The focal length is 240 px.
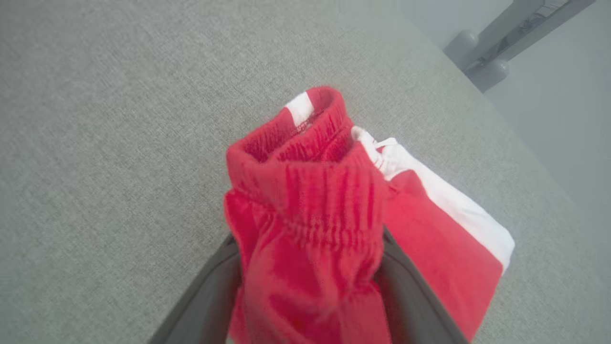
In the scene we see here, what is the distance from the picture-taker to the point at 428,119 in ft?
0.611

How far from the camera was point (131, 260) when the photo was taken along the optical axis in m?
0.127

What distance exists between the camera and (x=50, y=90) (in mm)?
132

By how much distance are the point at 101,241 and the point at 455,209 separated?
0.715ft

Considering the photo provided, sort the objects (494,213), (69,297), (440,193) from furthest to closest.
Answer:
(494,213) → (440,193) → (69,297)

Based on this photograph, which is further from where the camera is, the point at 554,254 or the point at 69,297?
the point at 554,254

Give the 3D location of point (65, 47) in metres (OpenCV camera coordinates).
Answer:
(-0.149, -0.090, 0.137)

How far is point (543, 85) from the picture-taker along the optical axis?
1.196ft

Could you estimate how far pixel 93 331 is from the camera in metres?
0.122

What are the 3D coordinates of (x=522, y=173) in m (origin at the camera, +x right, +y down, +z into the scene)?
(0.194, -0.016, 0.203)

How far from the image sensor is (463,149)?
18.9 centimetres

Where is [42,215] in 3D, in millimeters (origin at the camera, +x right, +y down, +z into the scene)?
(-146, 13, 124)

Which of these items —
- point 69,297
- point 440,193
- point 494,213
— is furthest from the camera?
point 494,213

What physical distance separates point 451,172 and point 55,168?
0.856 ft

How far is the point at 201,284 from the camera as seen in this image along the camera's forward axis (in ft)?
0.221

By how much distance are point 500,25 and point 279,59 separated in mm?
411

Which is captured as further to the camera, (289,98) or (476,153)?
(476,153)

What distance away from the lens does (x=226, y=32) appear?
160 mm

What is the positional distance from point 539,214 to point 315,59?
0.231 m

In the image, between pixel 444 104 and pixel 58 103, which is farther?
pixel 444 104

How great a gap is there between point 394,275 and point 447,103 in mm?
183

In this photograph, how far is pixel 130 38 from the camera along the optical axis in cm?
14.6

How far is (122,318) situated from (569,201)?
37.0 centimetres
